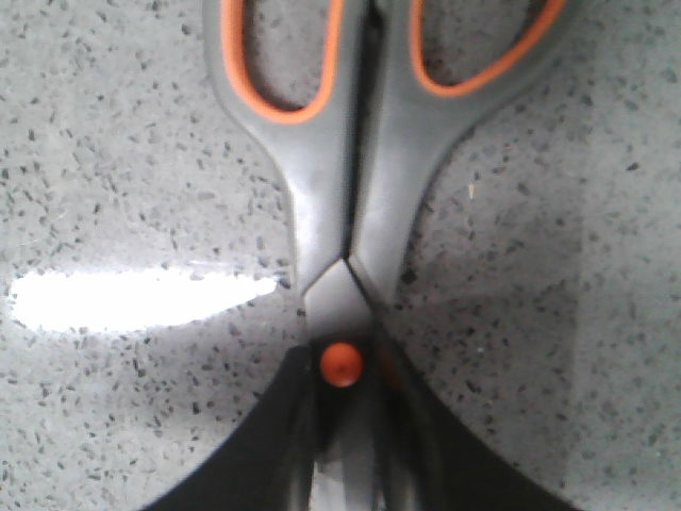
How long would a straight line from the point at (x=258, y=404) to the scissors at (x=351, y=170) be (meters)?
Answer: roughly 0.052 m
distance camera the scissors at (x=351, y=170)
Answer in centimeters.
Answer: roughly 11.3 cm
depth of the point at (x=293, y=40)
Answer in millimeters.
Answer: roughly 116 mm
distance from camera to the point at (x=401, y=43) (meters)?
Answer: roughly 0.109 m
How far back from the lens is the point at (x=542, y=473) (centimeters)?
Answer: roughly 12.9 cm
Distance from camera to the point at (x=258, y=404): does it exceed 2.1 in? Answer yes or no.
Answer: yes
